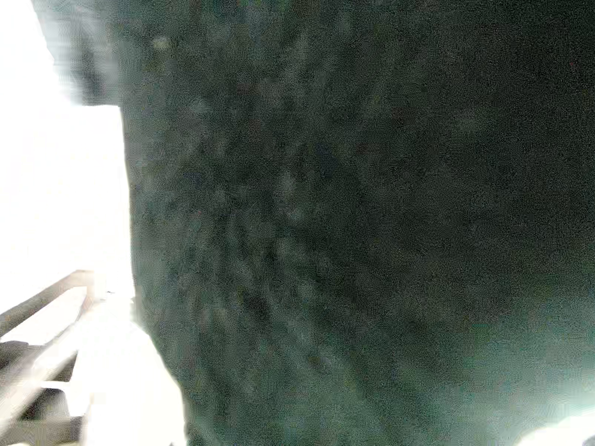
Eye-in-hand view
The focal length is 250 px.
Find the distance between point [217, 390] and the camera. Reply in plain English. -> The estimated depth of point [217, 390] from the camera is 7 centimeters.
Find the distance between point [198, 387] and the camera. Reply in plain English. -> The estimated depth of point [198, 387] from the camera is 7 centimeters.
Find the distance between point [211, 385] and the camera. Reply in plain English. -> The estimated depth of point [211, 385] from the camera is 7 centimeters.
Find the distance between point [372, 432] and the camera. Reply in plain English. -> The estimated depth of point [372, 432] from the camera is 5 centimeters.
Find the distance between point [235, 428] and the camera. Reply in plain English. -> The estimated depth of point [235, 428] from the camera is 6 centimeters.
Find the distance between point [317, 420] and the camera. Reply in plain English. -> The estimated depth of point [317, 420] from the camera is 5 centimeters.
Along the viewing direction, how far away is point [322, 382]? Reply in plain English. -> The estimated depth of point [322, 382] from the camera is 6 centimeters.
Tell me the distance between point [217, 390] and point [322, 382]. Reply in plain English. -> distance from point [217, 390] to point [322, 382] is roughly 3 centimeters
